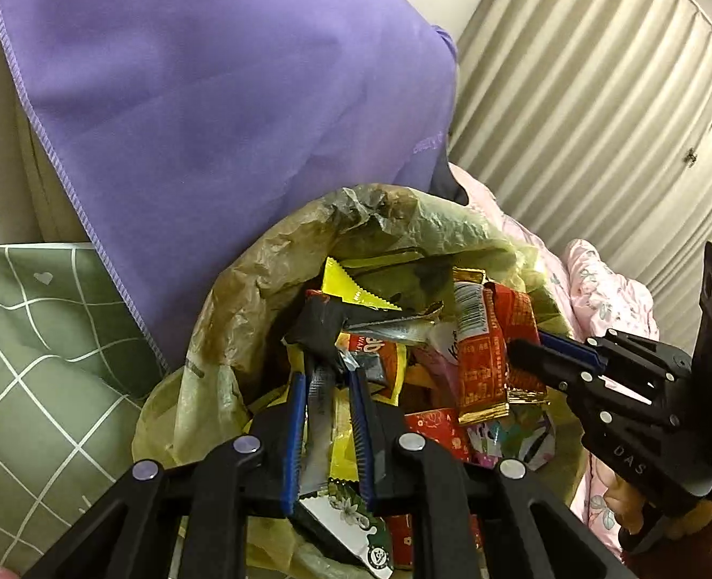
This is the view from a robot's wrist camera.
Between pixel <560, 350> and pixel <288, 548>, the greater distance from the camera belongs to pixel <560, 350>.
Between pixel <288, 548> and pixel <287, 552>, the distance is 0.2cm.
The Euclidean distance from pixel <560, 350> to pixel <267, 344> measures 15.4cm.
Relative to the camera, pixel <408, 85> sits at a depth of 30.5cm.
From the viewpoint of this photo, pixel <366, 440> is 8.1cm away.
